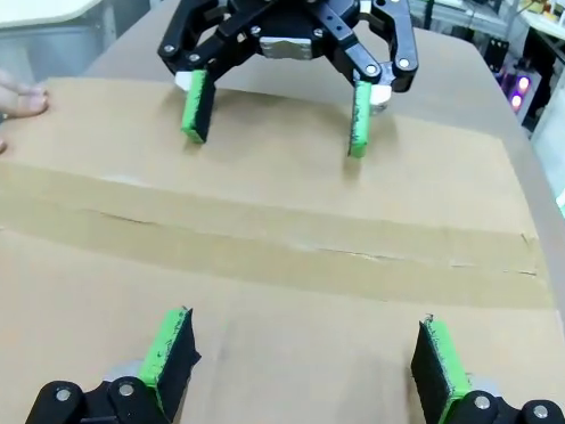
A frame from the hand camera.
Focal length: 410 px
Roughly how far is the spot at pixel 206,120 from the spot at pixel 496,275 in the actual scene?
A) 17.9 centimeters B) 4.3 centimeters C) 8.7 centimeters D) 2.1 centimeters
A) 17.9 centimeters
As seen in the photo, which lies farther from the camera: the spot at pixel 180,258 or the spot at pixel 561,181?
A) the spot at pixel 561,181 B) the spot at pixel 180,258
A) the spot at pixel 561,181
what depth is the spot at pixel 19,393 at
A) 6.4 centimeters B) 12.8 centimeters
B) 12.8 centimeters
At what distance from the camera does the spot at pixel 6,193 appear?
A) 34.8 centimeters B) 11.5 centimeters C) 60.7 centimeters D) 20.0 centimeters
D) 20.0 centimeters
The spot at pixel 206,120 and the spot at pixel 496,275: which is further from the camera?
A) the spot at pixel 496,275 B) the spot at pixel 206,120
B) the spot at pixel 206,120
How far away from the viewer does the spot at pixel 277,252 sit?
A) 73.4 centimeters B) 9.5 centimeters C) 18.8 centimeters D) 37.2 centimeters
C) 18.8 centimeters
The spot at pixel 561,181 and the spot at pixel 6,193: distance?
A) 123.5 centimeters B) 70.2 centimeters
B) 70.2 centimeters
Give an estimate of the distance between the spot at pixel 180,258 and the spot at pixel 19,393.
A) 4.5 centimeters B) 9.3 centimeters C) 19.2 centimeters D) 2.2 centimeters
B) 9.3 centimeters
